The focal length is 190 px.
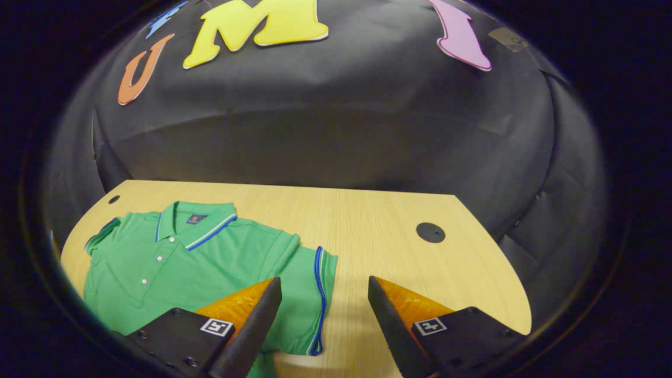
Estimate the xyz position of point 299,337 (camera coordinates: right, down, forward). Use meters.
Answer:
(-0.033, 0.162, 0.124)

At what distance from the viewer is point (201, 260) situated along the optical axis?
0.184m

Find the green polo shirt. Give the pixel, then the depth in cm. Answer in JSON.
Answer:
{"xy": [193, 265], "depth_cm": 17.2}

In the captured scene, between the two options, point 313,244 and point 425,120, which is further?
point 425,120

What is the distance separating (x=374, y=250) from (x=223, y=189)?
34.9 centimetres

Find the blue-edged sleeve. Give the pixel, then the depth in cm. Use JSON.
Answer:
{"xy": [307, 293], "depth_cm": 17.6}

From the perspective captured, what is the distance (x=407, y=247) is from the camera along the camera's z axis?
0.252 meters

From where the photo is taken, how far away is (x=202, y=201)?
325mm

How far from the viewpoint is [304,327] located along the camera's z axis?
0.445 ft

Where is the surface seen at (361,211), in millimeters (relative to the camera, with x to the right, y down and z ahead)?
(46, 44, 334)

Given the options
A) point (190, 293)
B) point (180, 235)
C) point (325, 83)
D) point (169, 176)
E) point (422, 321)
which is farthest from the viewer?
point (169, 176)

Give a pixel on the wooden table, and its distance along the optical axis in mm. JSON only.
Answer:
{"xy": [380, 217], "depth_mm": 318}

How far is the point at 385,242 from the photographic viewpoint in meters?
0.262

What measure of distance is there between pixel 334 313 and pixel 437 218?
0.271m

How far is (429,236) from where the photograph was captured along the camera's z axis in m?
0.274

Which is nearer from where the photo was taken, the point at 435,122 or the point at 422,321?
the point at 422,321

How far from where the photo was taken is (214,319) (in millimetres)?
58

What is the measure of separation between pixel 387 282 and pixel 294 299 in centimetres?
10.8

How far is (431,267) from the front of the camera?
0.702 feet

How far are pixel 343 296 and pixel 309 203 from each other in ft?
0.683
